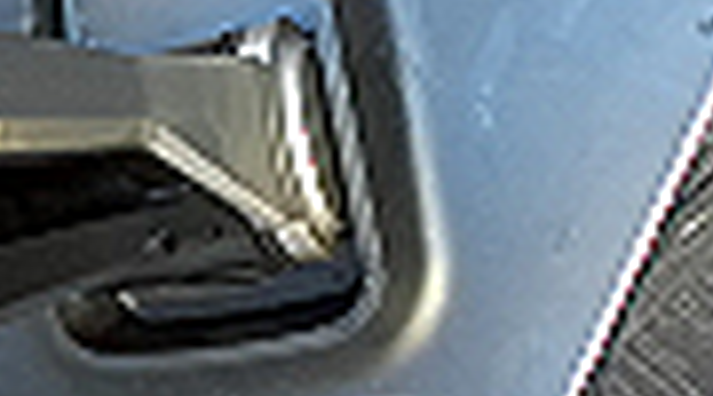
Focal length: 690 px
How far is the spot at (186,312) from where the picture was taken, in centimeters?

43.2

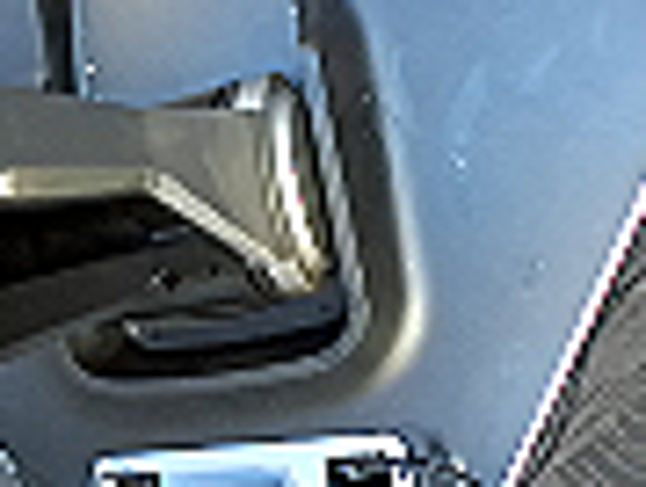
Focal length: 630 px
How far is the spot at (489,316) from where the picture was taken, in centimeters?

37.3

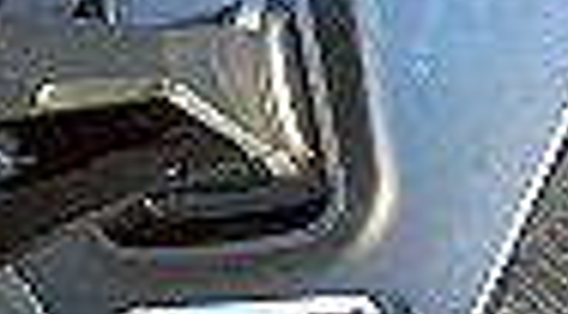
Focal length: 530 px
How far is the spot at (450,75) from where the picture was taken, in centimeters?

36.5

